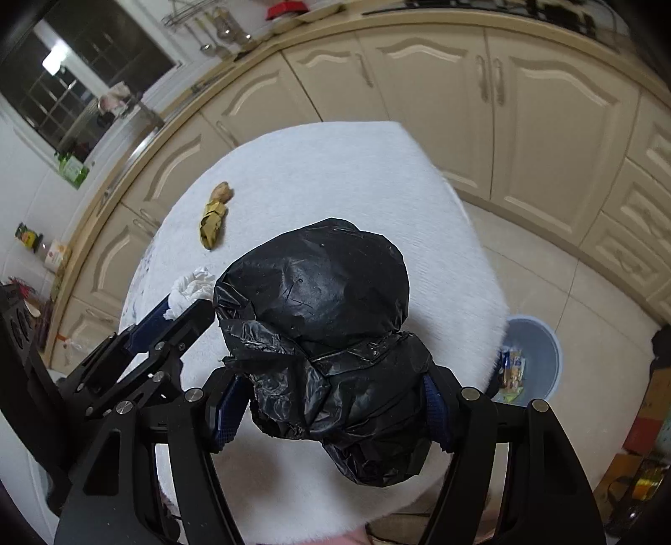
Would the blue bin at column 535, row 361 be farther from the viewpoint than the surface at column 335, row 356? Yes.
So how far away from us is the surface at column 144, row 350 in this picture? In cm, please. 15.2 centimeters.
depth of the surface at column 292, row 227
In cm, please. 24.9 centimeters.
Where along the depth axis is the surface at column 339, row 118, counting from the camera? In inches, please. 38.7 inches.
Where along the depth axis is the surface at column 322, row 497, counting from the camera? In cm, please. 13.2 centimeters.
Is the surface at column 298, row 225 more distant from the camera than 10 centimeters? Yes.
